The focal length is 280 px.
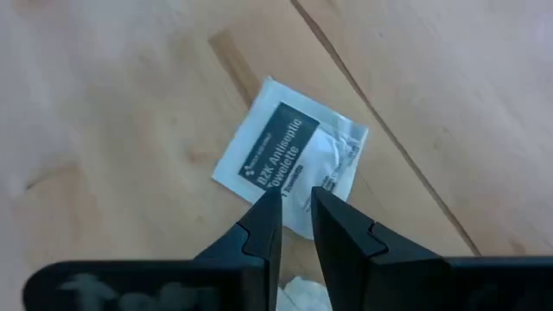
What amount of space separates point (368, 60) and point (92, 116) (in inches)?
5.42

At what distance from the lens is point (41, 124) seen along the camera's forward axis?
148 mm

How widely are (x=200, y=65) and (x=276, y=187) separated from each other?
0.230 ft

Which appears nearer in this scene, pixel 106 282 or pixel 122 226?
pixel 106 282

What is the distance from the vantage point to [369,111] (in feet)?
0.390

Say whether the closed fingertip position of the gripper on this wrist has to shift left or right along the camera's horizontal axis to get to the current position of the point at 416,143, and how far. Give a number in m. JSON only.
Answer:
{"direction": "right", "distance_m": 0.047}

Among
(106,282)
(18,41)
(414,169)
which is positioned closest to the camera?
(106,282)

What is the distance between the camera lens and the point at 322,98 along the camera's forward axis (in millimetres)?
123

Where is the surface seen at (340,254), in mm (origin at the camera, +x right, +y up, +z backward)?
(17, -26, -73)

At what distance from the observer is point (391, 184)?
113mm

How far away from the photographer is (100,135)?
0.462ft

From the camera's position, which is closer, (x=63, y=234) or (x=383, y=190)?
(x=383, y=190)

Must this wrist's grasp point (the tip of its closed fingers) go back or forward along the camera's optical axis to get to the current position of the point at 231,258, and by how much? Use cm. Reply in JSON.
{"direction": "back", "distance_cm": 5.3}

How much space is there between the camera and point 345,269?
0.070 meters

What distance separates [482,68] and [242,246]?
118mm

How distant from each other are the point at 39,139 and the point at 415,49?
19.0cm

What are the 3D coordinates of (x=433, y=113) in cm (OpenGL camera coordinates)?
(6.4, 1.7, -11.4)

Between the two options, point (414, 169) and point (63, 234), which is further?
point (63, 234)

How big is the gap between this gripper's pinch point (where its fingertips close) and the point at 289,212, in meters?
0.012

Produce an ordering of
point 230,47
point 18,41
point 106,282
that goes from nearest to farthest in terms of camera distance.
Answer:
point 106,282
point 230,47
point 18,41

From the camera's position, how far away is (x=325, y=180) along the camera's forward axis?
0.385 ft

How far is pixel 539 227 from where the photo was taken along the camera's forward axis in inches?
4.00

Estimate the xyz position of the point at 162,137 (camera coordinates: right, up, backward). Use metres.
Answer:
(-0.054, 0.008, -0.134)

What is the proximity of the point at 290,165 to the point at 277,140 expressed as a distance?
1.2cm

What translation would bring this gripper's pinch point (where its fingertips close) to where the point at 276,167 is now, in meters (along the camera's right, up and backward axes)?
(-0.010, 0.013, -0.013)

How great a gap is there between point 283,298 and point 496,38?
0.137 metres

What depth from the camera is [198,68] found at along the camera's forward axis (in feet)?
0.447
